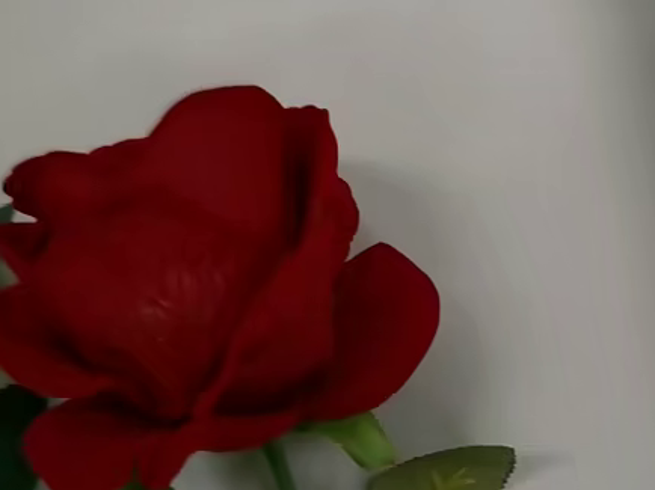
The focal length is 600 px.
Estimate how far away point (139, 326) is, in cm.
10.0
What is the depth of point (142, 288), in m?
0.099
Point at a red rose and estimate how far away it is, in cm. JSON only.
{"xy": [218, 276], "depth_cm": 10.1}
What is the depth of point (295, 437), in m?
0.163
